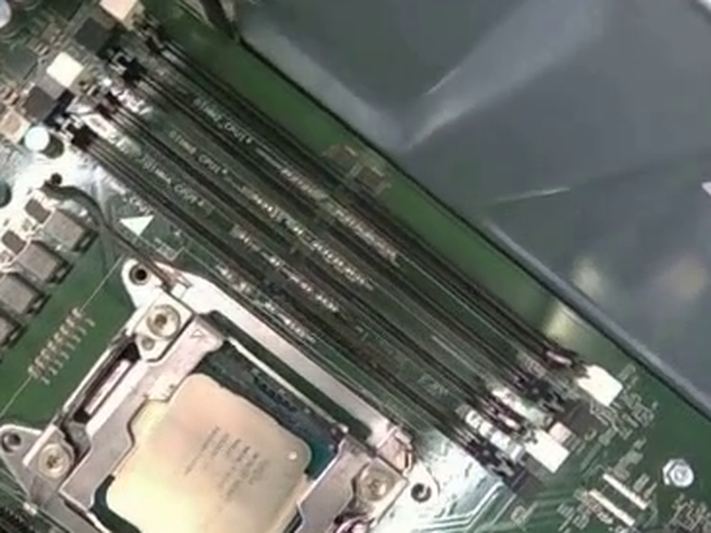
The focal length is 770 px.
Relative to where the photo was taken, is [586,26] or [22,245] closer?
[586,26]

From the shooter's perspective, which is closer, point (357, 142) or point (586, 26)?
point (586, 26)

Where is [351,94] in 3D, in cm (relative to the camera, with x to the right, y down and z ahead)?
(-0.1, -4.3, 19.4)

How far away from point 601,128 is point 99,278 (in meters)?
0.134

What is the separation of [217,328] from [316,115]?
2.43 inches

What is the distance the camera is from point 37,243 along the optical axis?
0.622ft

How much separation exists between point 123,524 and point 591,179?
0.470 feet

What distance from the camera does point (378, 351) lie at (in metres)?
0.207

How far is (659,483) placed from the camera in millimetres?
219

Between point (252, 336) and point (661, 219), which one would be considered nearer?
point (661, 219)

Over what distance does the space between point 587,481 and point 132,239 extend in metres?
0.140

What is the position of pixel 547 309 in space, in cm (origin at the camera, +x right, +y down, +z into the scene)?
(5.1, 1.2, 21.2)

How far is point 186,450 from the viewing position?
0.632 ft

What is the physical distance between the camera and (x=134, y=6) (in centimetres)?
18.0

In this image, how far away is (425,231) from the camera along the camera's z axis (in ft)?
0.681

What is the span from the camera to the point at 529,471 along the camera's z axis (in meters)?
0.194

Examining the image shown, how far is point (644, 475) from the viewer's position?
218 mm

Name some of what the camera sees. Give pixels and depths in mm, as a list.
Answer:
- cpu (219,470): 194 mm
- motherboard socket (62,435): 191 mm
